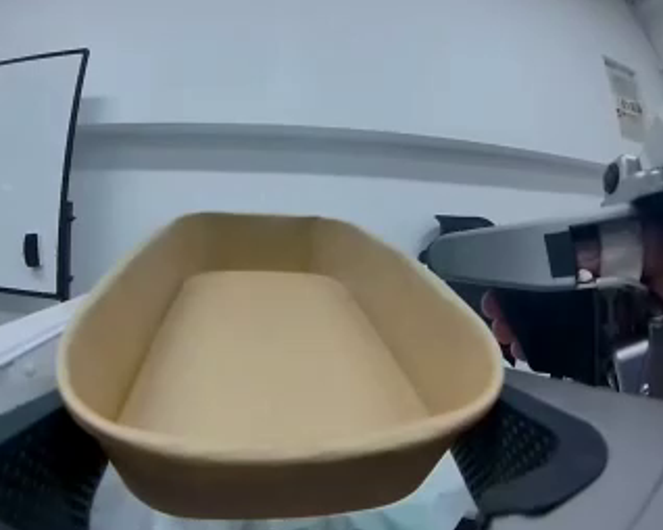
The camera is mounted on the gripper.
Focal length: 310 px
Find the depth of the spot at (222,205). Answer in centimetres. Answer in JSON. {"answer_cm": 121.4}
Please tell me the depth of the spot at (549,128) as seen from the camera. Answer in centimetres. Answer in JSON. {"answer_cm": 139.2}
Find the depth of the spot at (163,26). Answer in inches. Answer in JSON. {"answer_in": 38.2}
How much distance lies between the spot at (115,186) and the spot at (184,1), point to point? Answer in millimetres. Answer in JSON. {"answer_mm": 886}
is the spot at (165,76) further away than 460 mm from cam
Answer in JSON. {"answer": true}
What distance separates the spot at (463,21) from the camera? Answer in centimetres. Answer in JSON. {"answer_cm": 125.8}
